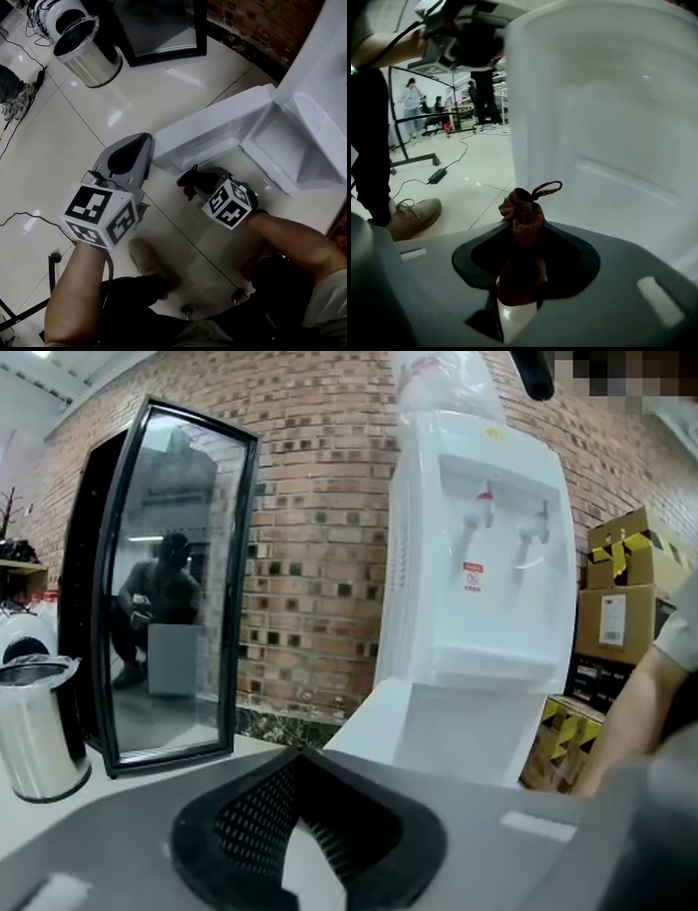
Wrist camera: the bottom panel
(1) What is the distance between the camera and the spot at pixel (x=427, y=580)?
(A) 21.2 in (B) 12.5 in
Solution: (B)
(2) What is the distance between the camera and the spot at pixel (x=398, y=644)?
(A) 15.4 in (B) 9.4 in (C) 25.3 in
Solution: (A)
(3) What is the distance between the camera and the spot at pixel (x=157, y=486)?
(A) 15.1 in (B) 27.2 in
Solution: (A)
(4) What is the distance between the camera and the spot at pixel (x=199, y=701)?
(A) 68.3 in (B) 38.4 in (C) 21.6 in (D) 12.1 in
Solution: (C)
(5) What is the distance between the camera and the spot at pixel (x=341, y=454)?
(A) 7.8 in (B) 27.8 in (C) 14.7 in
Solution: (B)
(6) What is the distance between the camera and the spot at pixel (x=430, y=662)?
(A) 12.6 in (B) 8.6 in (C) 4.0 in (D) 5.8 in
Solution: (A)
